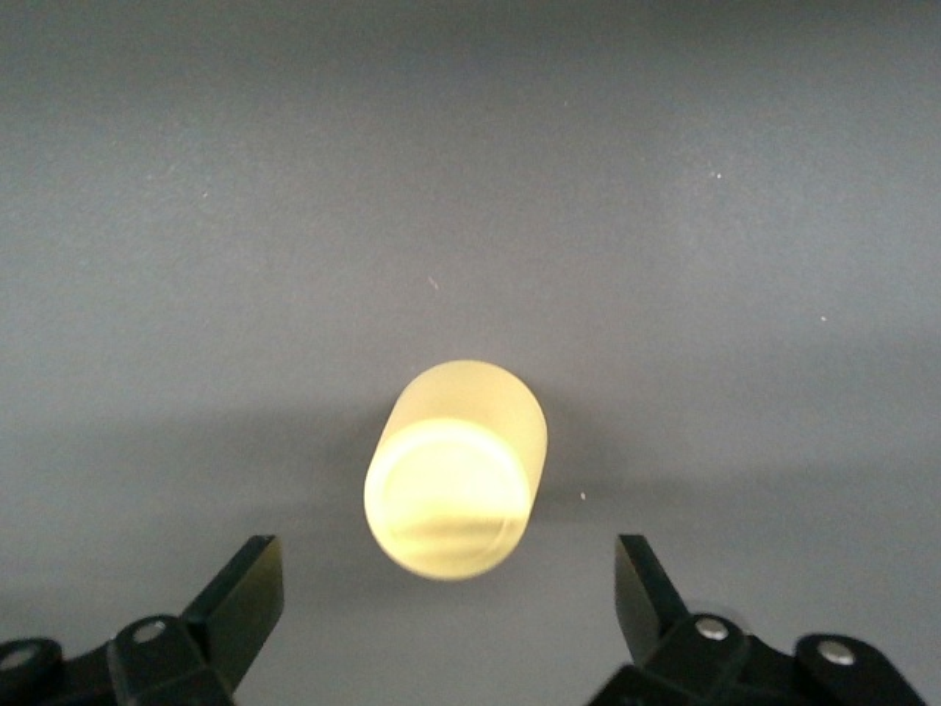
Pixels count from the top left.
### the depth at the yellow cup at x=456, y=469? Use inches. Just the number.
7.4

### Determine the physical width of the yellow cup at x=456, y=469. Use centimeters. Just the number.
5.7

